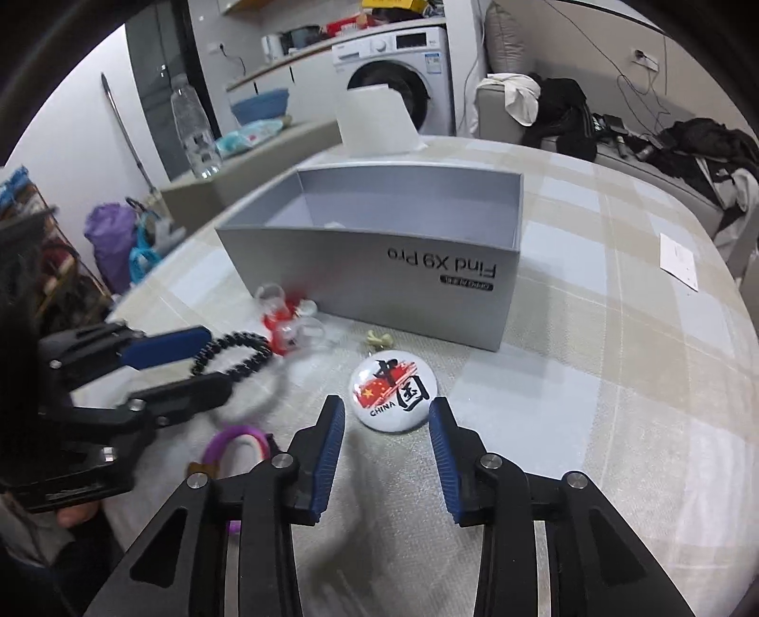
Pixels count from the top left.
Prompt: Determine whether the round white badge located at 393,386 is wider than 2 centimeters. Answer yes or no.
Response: Yes.

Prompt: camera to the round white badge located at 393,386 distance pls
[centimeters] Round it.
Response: Approximately 13 centimeters.

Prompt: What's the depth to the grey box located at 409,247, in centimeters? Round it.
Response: Approximately 12 centimeters.

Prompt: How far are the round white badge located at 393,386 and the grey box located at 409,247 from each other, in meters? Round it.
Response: Approximately 0.06 meters.

